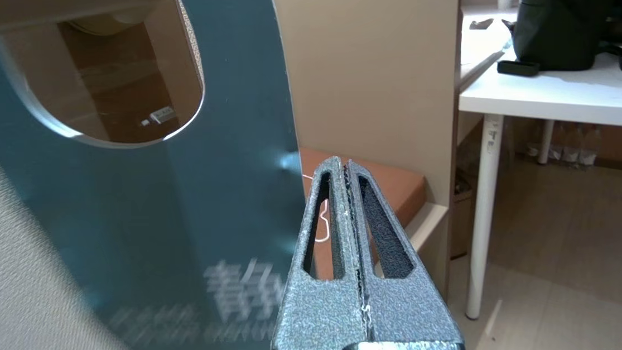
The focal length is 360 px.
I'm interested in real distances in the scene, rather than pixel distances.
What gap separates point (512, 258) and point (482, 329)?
332 mm

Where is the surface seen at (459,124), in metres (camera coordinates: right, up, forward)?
(0.342, 0.114, 0.842)

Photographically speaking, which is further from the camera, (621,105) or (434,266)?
(434,266)

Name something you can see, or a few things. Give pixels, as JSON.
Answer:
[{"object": "handle", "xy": [36, 6]}]

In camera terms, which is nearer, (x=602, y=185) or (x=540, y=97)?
(x=540, y=97)

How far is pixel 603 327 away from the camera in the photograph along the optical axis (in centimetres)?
101.1

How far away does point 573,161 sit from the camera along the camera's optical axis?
1.62 metres

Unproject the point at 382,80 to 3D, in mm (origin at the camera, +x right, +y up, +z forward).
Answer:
(166, 217, 856)

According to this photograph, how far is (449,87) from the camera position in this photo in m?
0.77

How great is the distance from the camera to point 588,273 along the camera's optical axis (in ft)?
3.83

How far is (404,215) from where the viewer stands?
0.85 meters

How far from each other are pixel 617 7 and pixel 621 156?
1.01 meters

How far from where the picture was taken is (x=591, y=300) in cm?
108.7

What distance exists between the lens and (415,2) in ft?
2.38

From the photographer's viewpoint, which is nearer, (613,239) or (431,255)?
(431,255)

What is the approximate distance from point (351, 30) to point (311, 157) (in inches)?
14.96

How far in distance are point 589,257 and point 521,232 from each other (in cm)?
22.0

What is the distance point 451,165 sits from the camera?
0.87 metres
